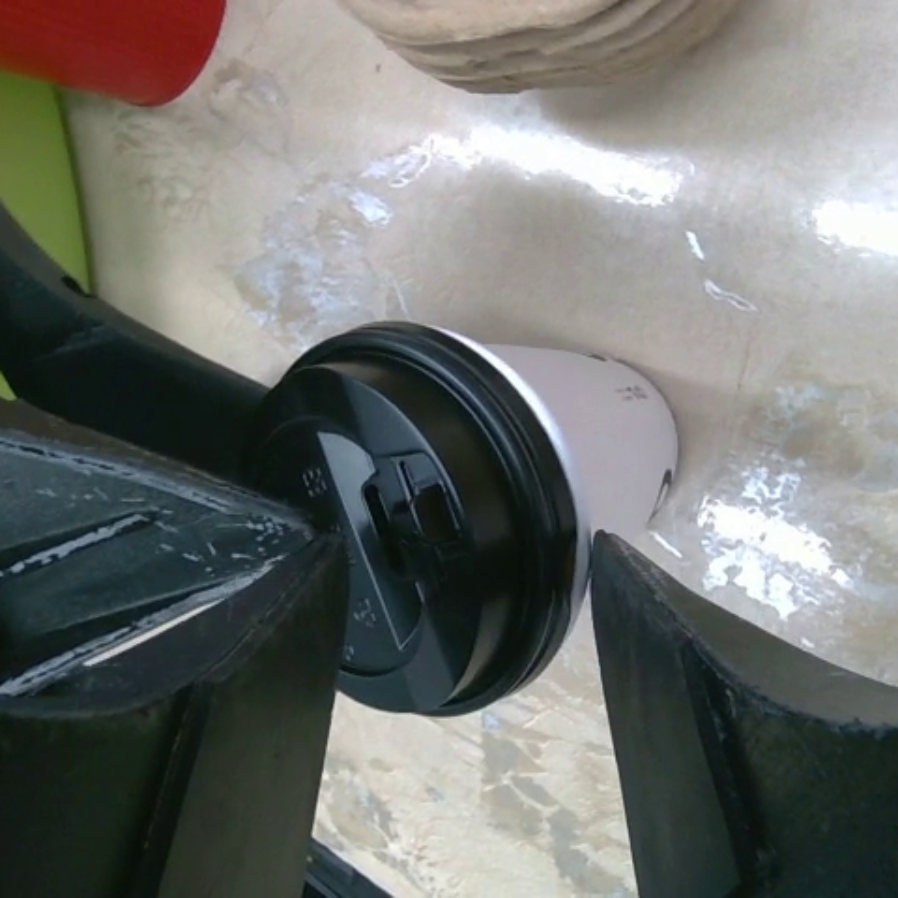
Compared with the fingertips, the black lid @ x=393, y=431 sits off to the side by 0.014 metres to the left.
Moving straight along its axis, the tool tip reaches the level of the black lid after 0.012 metres.
